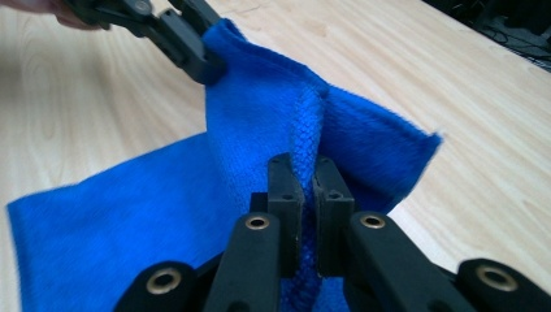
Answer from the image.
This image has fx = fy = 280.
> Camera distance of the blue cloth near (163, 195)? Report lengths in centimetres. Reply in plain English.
About 19.7 centimetres from the camera.
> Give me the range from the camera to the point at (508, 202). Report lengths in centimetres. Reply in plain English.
It's about 21.0 centimetres away.
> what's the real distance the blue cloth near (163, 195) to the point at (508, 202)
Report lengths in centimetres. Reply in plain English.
25.4 centimetres
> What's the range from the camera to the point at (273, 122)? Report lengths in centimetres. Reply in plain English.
The camera is 12.8 centimetres from the point at (273, 122).
